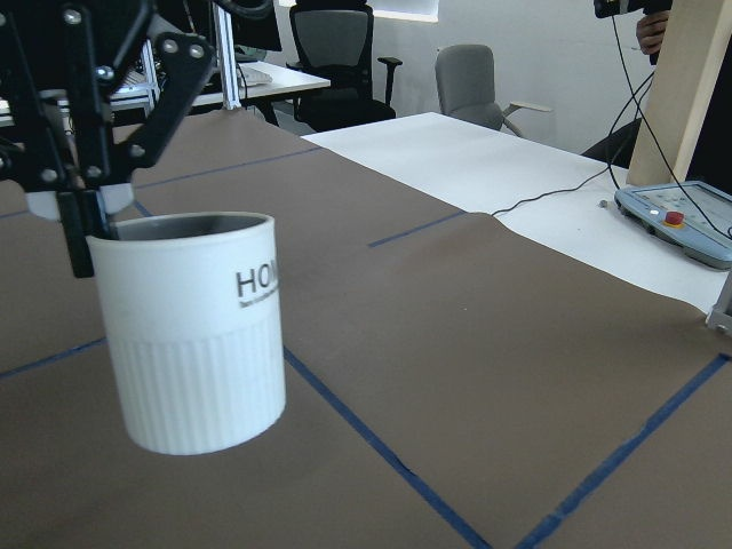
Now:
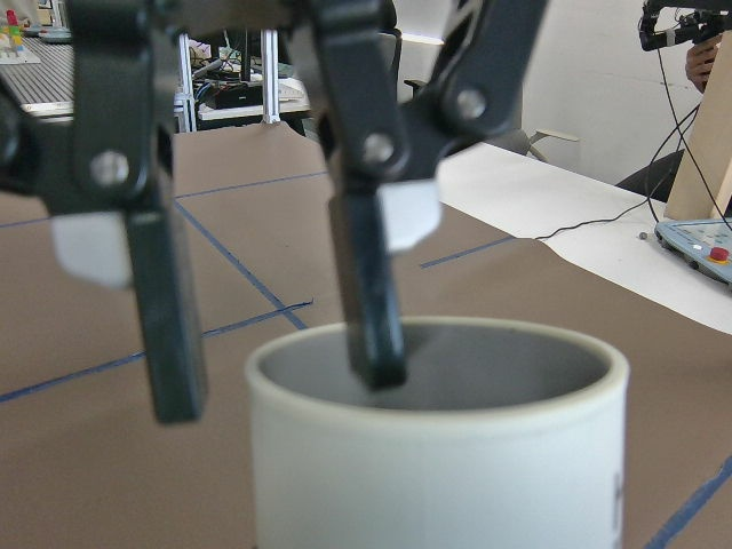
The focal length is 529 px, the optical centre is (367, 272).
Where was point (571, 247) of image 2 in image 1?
[531, 219]
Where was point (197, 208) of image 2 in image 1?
[149, 199]
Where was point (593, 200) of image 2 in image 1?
[556, 171]
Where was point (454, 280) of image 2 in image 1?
[401, 258]
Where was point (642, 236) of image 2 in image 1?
[602, 204]
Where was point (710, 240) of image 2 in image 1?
[668, 205]
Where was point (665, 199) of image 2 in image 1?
[627, 165]
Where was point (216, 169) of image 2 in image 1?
[172, 159]
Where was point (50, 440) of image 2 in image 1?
out of view
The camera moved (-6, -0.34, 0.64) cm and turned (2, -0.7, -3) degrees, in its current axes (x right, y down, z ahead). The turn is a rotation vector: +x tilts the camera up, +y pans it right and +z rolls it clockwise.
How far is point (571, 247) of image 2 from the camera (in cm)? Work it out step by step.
Match in image 1: (531, 219)
Lens distortion: small
With the camera's turn undone = (531, 219) rotated by (-2, 0.7, 3) degrees = (540, 246)
Disparity in x = 540 - 571 = -31 px
Pixels from centre = 540 - 367 = 173 px
Depth = (focal length * move right - pixels from centre * move ahead) / disparity = (529 * (-6) - 173 * 0.64) / (-31) = (-3174 - 110.72) / (-31) = -3284.72 / (-31) = 106.0 cm
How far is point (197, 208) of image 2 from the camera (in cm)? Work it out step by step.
Match in image 1: (149, 199)
Lens distortion: small
With the camera's turn undone = (149, 199) rotated by (-2, 0.7, 3) degrees = (161, 207)
Disparity in x = 161 - 197 = -36 px
Pixels from centre = 161 - 367 = -206 px
Depth = (focal length * move right - pixels from centre * move ahead) / disparity = (529 * (-6) - (-206) * 0.64) / (-36) = (-3174 - (-131.84)) / (-36) = -3042.16 / (-36) = 84.5 cm
